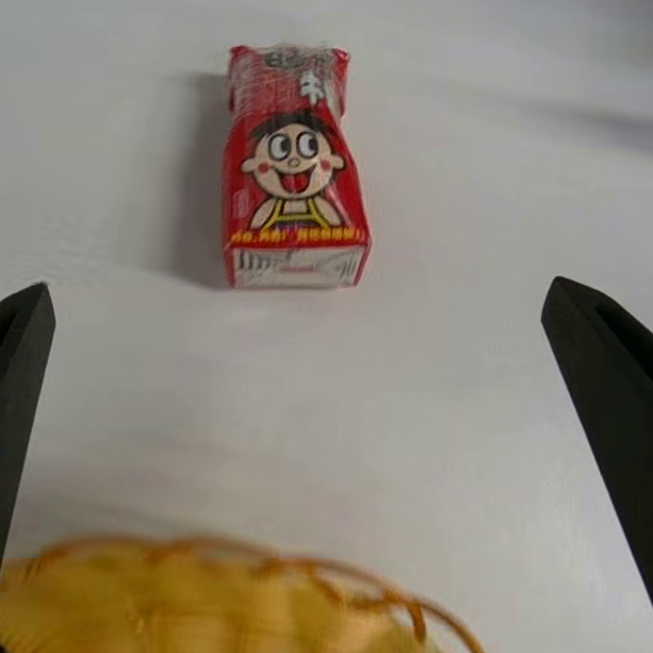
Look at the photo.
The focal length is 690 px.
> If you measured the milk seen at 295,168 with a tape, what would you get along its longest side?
3.5 inches
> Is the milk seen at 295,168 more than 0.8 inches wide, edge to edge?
Yes
